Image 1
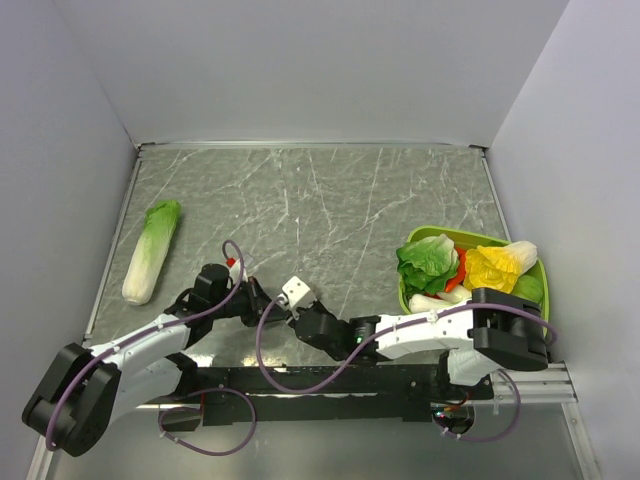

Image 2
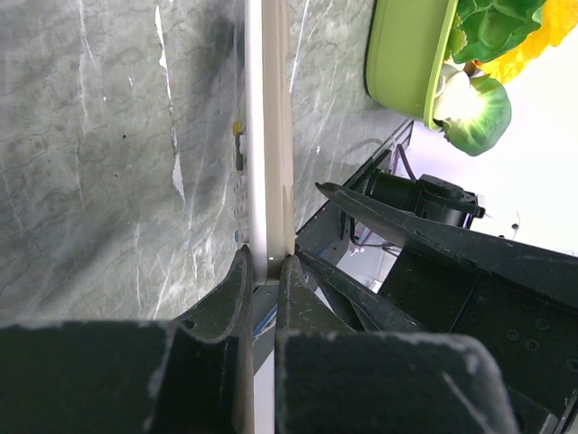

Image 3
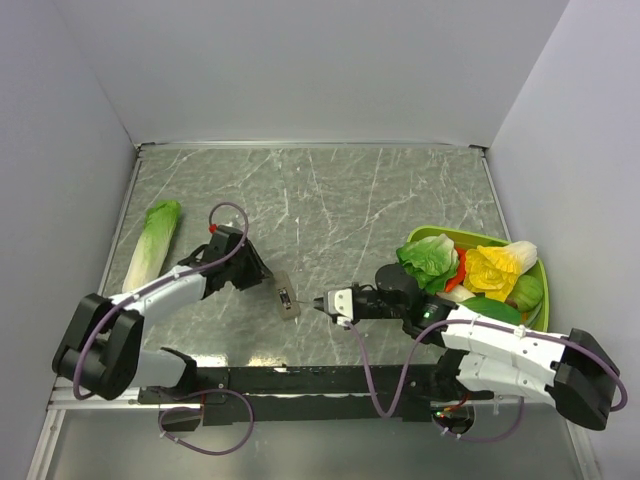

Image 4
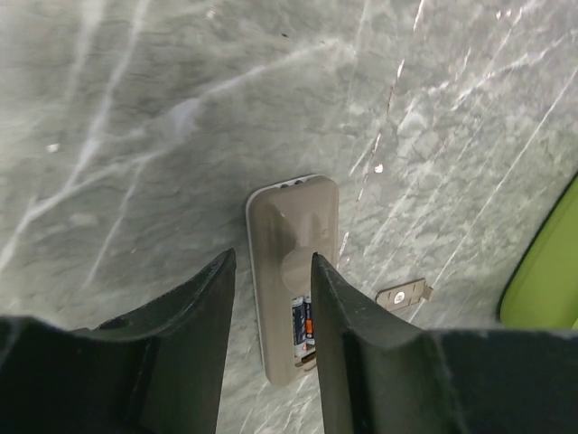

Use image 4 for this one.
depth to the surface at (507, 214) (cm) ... 33
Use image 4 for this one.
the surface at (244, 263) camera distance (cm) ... 19
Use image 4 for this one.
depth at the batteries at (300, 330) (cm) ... 20
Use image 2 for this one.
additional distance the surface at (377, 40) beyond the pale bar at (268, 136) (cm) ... 21
